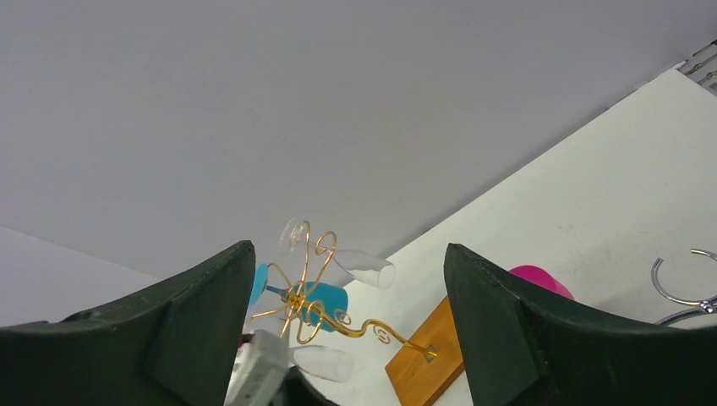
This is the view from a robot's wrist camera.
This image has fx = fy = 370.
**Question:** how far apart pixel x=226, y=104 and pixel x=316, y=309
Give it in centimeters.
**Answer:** 38.0 cm

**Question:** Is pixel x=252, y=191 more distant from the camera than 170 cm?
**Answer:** nope

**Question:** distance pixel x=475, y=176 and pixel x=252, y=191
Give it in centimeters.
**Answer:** 47.3 cm

